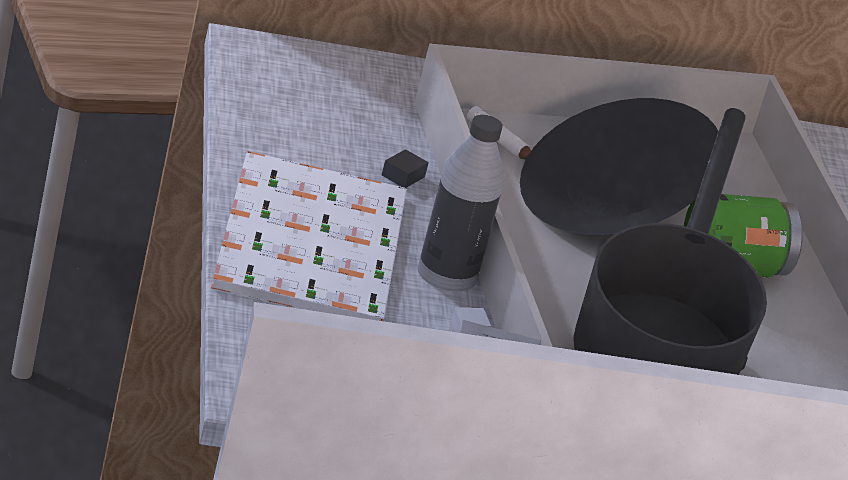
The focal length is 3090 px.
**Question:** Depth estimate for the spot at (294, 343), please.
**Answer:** 2.46 meters

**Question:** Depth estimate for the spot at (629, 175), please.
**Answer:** 3.24 meters

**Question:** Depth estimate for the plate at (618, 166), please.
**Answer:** 3.26 meters

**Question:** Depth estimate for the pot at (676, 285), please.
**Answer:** 3.06 meters

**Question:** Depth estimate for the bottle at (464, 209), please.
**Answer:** 3.01 meters

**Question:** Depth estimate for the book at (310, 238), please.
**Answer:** 3.06 meters

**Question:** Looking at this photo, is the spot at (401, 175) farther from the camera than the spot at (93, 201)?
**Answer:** no

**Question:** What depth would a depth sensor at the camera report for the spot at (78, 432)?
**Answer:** 4.14 meters

